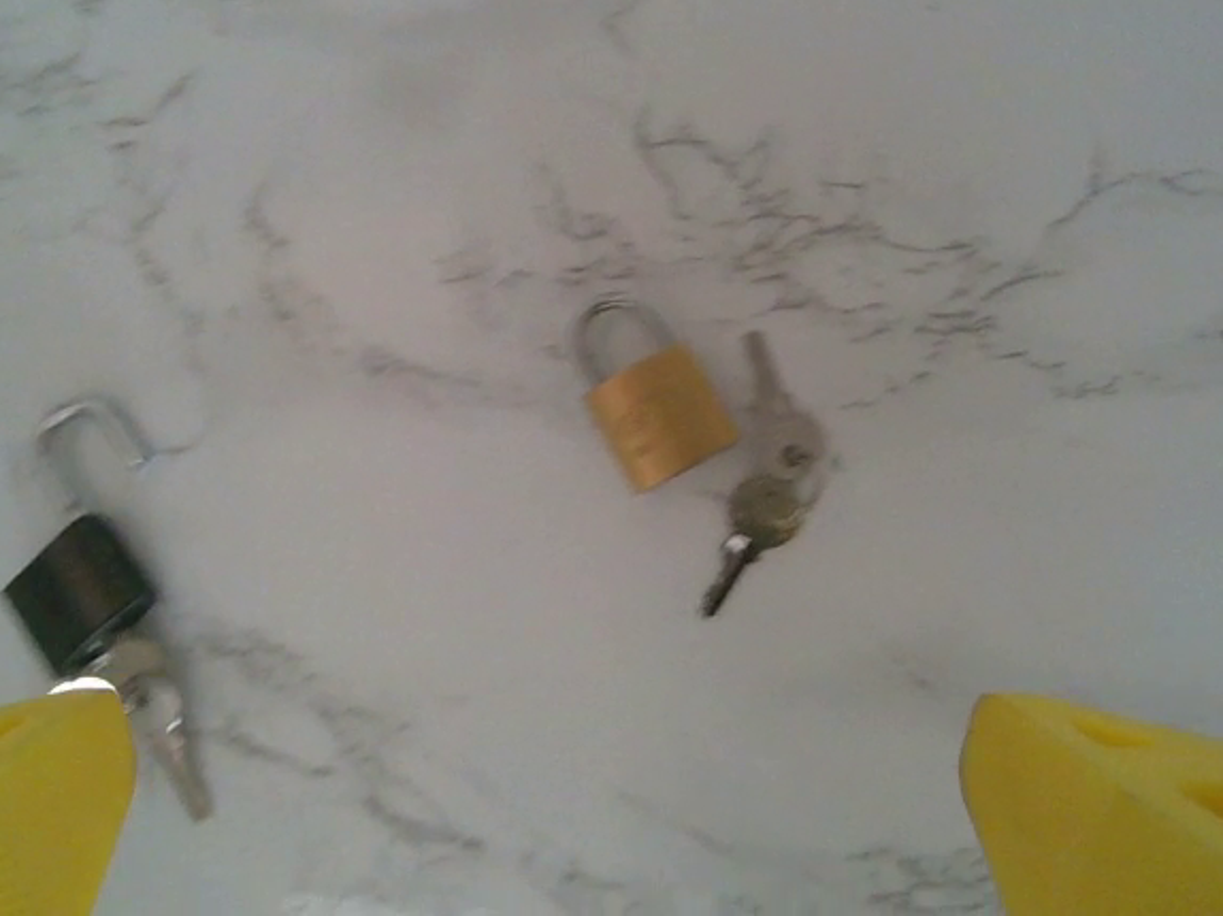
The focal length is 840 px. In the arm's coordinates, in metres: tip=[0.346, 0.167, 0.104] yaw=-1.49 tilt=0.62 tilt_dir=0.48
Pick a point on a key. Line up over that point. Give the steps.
Key: pixel (165, 735)
Where the gripper would land: (661, 636)
Gap right in the image ~ -0.124 m
Gap up in the image ~ -0.028 m
Image right, in the arm's axes = (cos(yaw), sin(yaw)) = (cos(-1.49), sin(-1.49)) = (0.081, -0.997)
Image up, in the arm's axes = (-sin(yaw), cos(yaw)) = (0.997, 0.081)
Move = gap right * image right + gap up * image up = -0.124 * (0.081, -0.997) + (-0.028) * (0.997, 0.081) = (-0.038, 0.121) m
Target = tip + move = (0.346, 0.167) + (-0.038, 0.121) = (0.308, 0.288) m
Length of the move = sqrt((-0.038)**2 + 0.121**2) = 0.127 m
Lined up to begin with (within 0.02 m)? 0.127 >= 0.02, so no
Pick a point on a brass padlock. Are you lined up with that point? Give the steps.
Brass padlock: pixel (657, 420)
Where the gripper would land: (661, 636)
Gap right in the image ~ 0.001 m
Gap up in the image ~ 0.045 m
Image right, in the arm's axes = (cos(yaw), sin(yaw)) = (cos(-1.49), sin(-1.49)) = (0.081, -0.997)
Image up, in the arm's axes = (-sin(yaw), cos(yaw)) = (0.997, 0.081)
Move = gap right * image right + gap up * image up = 0.001 * (0.081, -0.997) + 0.045 * (0.997, 0.081) = (0.045, 0.003) m
Target = tip + move = (0.346, 0.167) + (0.045, 0.003) = (0.391, 0.170) m
Length of the move = sqrt(0.045**2 + 0.003**2) = 0.045 m
Lined up (within 0.02 m)? 0.045 >= 0.02, so no
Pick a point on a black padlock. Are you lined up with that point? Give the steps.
Black padlock: pixel (75, 591)
Where the gripper would land: (661, 636)
Gap right in the image ~ -0.143 m
Gap up in the image ~ 0.007 m
Image right, in the arm's axes = (cos(yaw), sin(yaw)) = (cos(-1.49), sin(-1.49)) = (0.081, -0.997)
Image up, in the arm's axes = (-sin(yaw), cos(yaw)) = (0.997, 0.081)
Move = gap right * image right + gap up * image up = -0.143 * (0.081, -0.997) + 0.007 * (0.997, 0.081) = (-0.005, 0.143) m
Target = tip + move = (0.346, 0.167) + (-0.005, 0.143) = (0.341, 0.310) m
Length of the move = sqrt((-0.005)**2 + 0.143**2) = 0.143 m
Lined up (within 0.02 m)? 0.143 >= 0.02, so no
